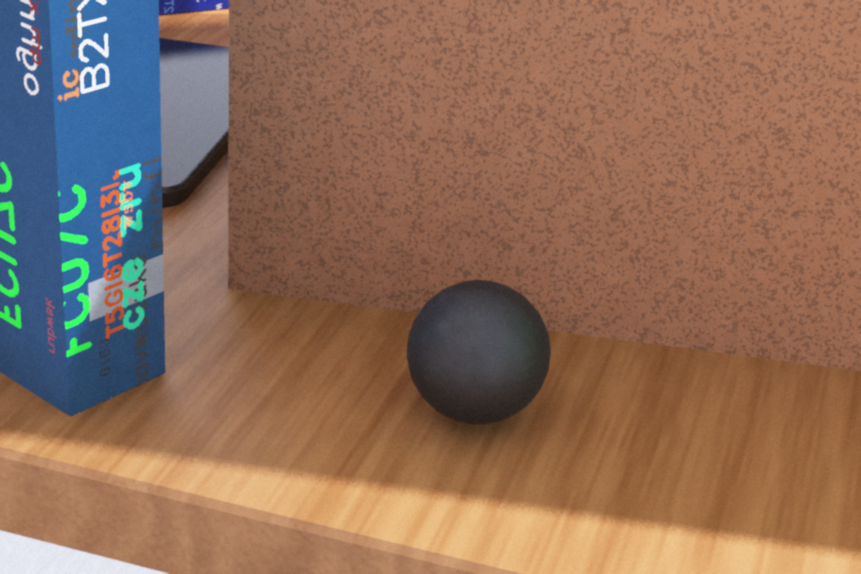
How far is the point at column 155, row 502 to the ball at column 478, row 352? A rough figure will do. Tell me briefly.
About 0.10 m, straight-line.
distance camera the ball at column 478, row 352
A rough figure will do. Tell me briefly.
0.46 m.
How far back from the lens is the point at column 155, row 502? A rough figure will do. Tell me briefly.
0.45 m or so.
